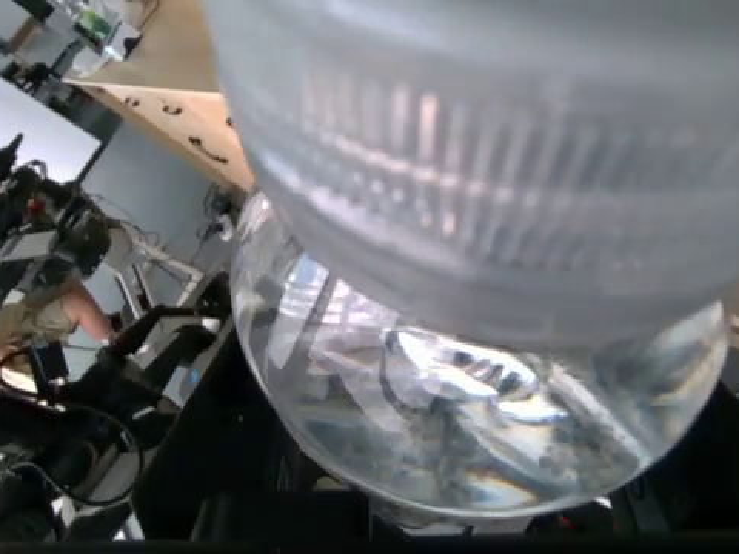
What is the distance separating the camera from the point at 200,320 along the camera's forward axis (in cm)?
189.7

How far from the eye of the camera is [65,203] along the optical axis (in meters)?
1.215

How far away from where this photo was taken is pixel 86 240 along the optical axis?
116.7 centimetres

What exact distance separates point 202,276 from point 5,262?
3.971 ft

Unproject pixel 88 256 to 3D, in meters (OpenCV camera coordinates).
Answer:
(-0.643, -0.048, 1.161)

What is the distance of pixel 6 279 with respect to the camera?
1.069m

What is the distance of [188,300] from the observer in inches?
81.13

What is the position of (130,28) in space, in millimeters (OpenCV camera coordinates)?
(-597, -622, 1258)

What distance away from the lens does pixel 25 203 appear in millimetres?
1129

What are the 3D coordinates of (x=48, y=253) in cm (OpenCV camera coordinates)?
(-69.1, -5.2, 109.4)

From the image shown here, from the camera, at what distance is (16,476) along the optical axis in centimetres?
48.4

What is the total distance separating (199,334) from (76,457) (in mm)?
1456

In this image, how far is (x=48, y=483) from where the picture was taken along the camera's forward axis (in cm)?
48.7

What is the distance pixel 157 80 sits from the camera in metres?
1.034
